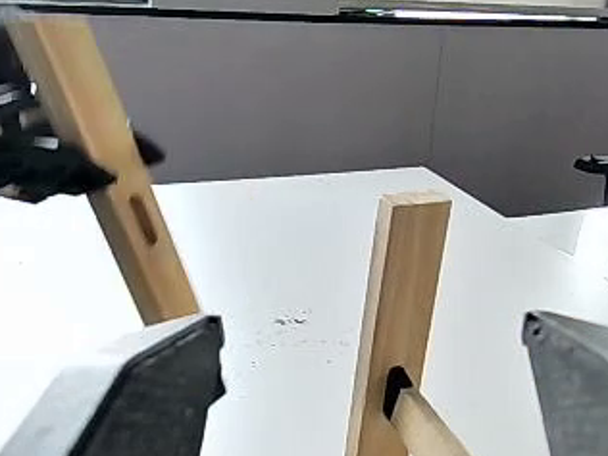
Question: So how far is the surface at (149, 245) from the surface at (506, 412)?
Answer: approx. 30.5cm

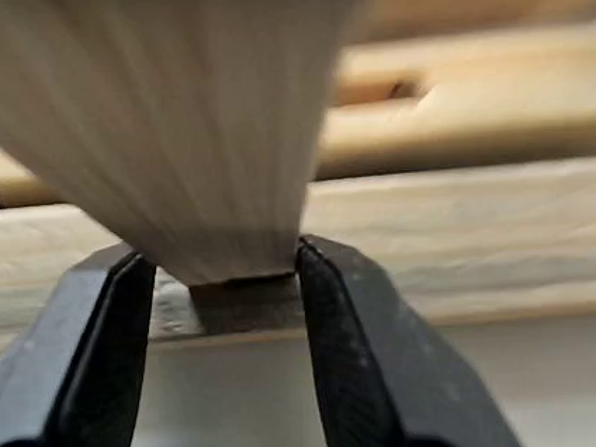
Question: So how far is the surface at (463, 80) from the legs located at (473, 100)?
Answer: approx. 0.6cm

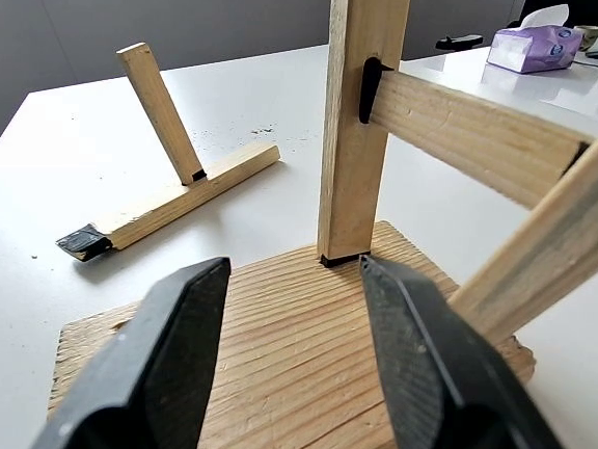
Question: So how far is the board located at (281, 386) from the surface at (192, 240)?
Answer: approx. 16.9cm

